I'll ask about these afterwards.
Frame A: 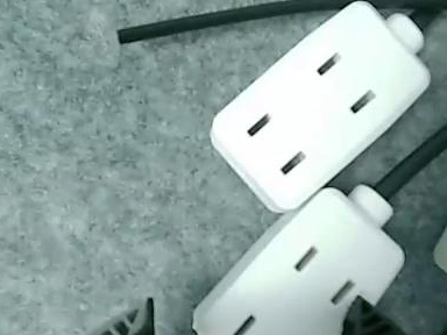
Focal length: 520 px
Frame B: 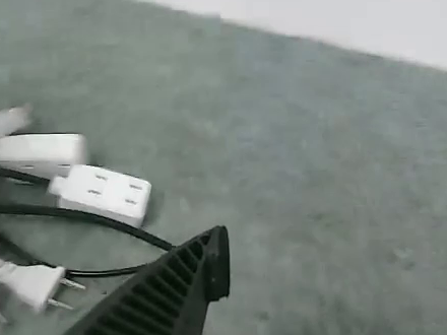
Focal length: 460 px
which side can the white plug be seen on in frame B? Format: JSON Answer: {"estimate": "left"}
